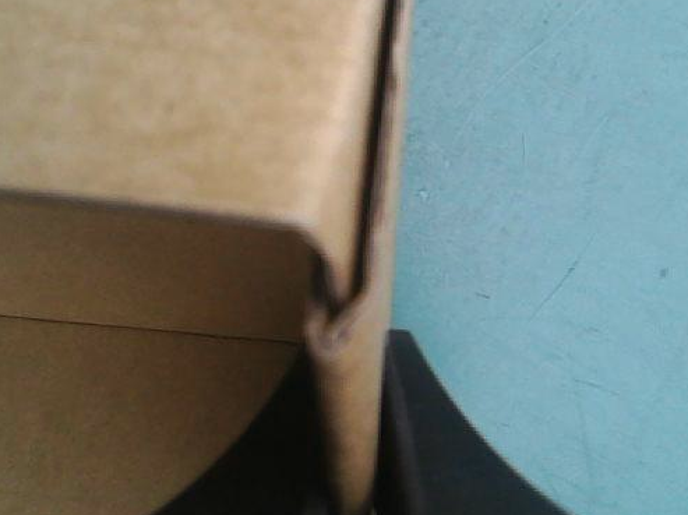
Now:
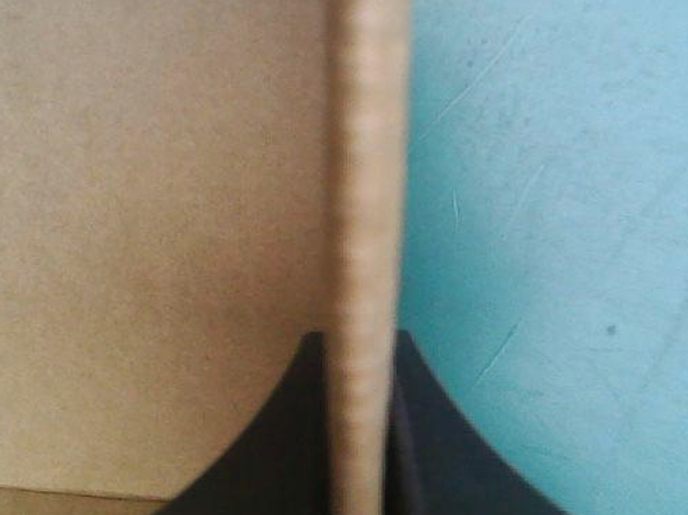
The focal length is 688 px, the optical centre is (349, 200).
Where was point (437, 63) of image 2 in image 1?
[517, 18]
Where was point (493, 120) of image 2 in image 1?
[564, 74]
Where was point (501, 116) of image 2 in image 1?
[572, 71]
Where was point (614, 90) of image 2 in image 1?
[671, 59]
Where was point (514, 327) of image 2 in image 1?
[573, 264]
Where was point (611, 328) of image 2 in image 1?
[663, 272]
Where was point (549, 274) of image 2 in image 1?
[608, 217]
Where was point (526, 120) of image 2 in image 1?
[594, 77]
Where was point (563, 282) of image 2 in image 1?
[620, 225]
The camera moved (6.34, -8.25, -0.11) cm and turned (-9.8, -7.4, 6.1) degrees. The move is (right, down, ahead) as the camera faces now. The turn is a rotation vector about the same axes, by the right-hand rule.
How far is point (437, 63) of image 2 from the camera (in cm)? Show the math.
Same point in image 1: (517, 18)
Lens distortion: small
Corrected for the turn = (517, 18) rotated by (9.8, 7.4, -6.1) degrees = (600, -150)
Disparity in y = -150 - 63 = -213 px
Pixels from centre = -150 - 200 = -350 px
Depth = (focal length · move down - pixels from centre · move ahead) / disparity = (688 · (-8.25) - (-350) · (-0.11)) / (-213) = (-5676 - 38.5) / (-213) = -5714.5 / (-213) = 26.8 cm
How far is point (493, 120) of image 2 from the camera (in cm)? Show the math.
Same point in image 1: (564, 74)
Lens distortion: small
Corrected for the turn = (564, 74) rotated by (9.8, 7.4, -6.1) degrees = (658, -93)
Disparity in y = -93 - 120 = -213 px
Pixels from centre = -93 - 200 = -293 px
Depth = (focal length · move down - pixels from centre · move ahead) / disparity = (688 · (-8.25) - (-293) · (-0.11)) / (-213) = (-5676 - 32.23) / (-213) = -5708.23 / (-213) = 26.8 cm
